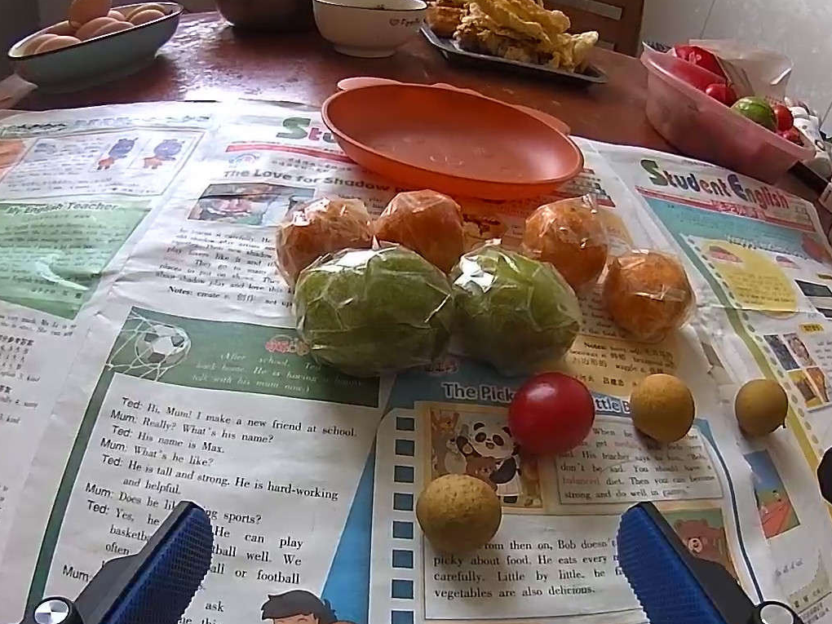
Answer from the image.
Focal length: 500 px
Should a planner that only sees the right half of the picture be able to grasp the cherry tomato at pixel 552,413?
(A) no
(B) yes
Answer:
(B)
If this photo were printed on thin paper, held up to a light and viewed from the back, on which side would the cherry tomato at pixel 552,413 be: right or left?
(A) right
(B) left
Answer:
(B)
